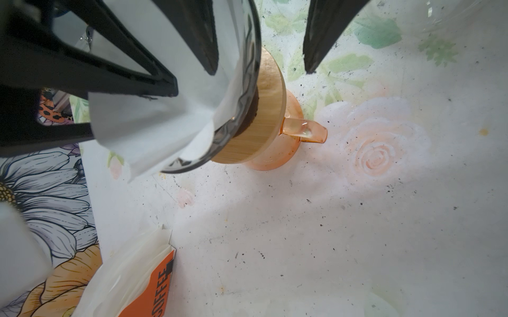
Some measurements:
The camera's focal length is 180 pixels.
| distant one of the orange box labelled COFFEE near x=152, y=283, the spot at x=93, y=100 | orange box labelled COFFEE near x=152, y=283 |
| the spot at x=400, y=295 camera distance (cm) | 19.0 |
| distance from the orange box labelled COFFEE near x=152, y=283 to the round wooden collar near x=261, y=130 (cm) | 28.9 |
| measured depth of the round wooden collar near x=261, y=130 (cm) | 14.2 |
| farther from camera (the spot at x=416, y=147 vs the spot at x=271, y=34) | spot at x=271, y=34 |
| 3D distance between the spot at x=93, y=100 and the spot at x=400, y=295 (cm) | 30.7 |
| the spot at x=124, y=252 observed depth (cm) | 26.8 |
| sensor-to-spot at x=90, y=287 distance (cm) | 23.9 |
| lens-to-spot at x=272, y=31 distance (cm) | 24.1 |
